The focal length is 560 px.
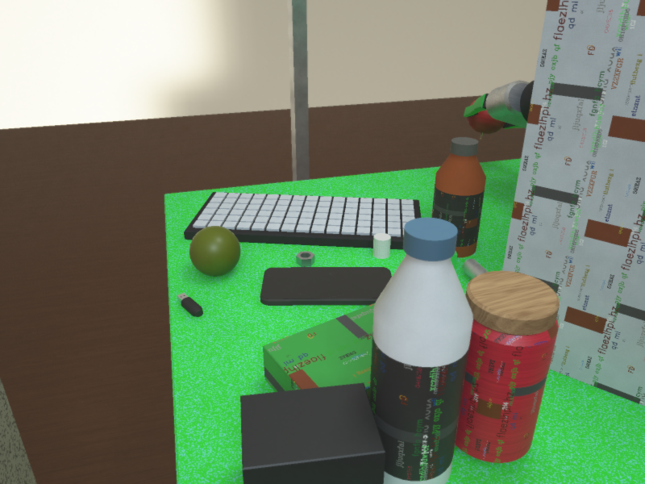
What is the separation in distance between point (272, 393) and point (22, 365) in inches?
74.56

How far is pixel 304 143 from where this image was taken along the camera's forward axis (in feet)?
6.110

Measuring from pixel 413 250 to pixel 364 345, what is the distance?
17.1cm

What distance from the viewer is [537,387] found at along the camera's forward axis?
0.371 metres

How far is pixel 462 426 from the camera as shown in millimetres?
398

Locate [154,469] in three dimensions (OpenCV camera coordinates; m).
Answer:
(-0.465, 0.628, 1.554)

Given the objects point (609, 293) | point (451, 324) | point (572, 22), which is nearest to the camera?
point (451, 324)

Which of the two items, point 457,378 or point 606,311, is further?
point 606,311

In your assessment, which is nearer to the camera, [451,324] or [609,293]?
[451,324]

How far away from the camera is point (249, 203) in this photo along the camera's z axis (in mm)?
784

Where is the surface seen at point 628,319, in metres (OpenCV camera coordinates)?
(0.237, 0.060, 0.435)

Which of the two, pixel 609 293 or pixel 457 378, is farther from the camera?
pixel 609 293

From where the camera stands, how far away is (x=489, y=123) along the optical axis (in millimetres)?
847

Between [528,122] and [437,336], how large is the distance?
0.200 m

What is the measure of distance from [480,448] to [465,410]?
0.030 meters

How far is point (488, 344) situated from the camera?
35.6cm

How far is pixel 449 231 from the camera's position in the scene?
0.317 meters

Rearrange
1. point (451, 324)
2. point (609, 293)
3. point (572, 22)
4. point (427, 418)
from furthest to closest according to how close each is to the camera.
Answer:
1. point (609, 293)
2. point (572, 22)
3. point (427, 418)
4. point (451, 324)

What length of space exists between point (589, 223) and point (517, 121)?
36.1cm

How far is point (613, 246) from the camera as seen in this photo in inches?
16.56

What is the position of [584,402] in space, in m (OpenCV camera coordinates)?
(0.213, 0.131, 0.457)

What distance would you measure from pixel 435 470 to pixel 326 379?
4.05 inches

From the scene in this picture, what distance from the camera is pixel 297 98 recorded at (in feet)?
5.871
